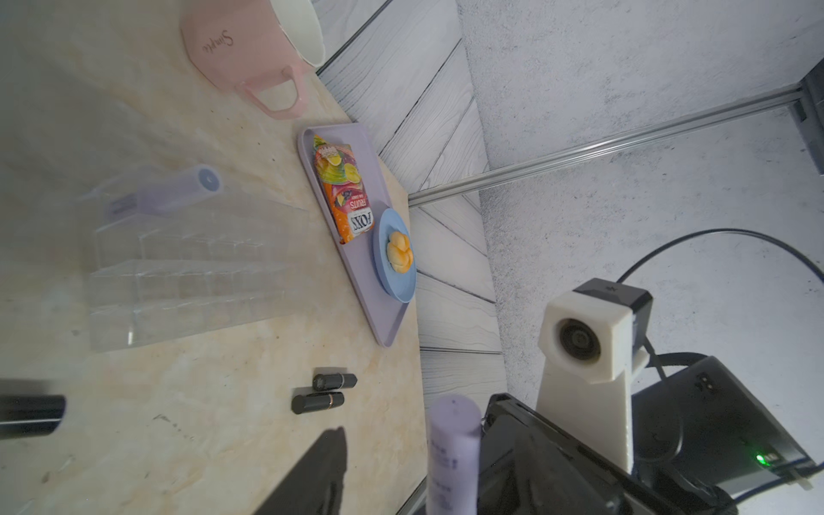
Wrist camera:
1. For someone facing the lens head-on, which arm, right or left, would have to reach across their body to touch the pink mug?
Left
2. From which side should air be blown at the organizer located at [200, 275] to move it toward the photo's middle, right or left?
Left
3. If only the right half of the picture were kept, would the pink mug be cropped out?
Yes
